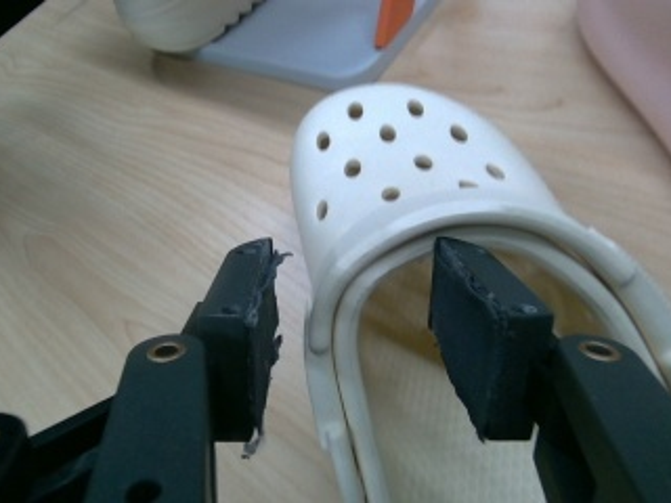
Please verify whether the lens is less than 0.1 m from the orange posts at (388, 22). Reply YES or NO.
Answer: NO
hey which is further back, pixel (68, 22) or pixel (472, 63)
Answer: pixel (68, 22)
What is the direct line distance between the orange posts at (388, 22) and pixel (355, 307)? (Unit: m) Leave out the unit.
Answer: 0.230
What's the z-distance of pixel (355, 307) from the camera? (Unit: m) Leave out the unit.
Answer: 0.111
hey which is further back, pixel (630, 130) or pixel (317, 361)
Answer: pixel (630, 130)
